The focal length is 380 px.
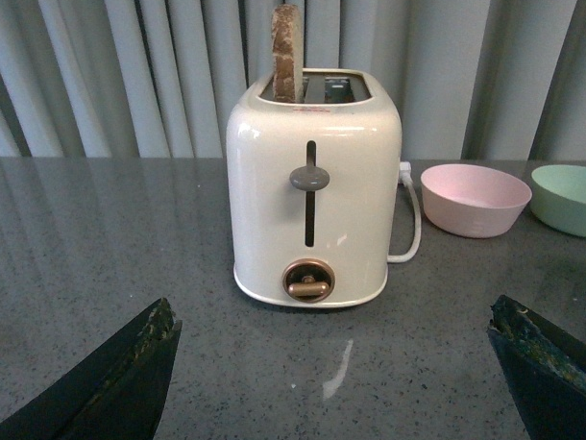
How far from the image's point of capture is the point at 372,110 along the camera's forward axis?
0.256 m

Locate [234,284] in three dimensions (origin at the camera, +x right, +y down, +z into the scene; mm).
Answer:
(-52, 58, 346)

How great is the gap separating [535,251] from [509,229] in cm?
4.3

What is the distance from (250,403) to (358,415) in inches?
2.70

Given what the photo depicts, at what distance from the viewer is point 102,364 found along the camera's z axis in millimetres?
73

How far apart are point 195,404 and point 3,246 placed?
1.002ft

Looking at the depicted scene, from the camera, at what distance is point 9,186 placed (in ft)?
1.738

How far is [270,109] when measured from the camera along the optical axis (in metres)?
0.254

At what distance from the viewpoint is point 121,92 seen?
0.600 metres

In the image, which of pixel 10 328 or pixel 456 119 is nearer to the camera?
pixel 10 328

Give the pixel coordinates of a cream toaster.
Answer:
(311, 207)

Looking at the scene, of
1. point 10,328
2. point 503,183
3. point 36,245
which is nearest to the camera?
point 10,328

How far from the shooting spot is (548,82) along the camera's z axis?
55.3 cm

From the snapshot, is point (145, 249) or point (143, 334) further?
point (145, 249)

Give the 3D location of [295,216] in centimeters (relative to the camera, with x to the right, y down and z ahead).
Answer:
(0.2, -0.2, 26.2)

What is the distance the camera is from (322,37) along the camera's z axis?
52.8 centimetres

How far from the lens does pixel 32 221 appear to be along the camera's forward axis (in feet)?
1.469

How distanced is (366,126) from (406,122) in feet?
1.345
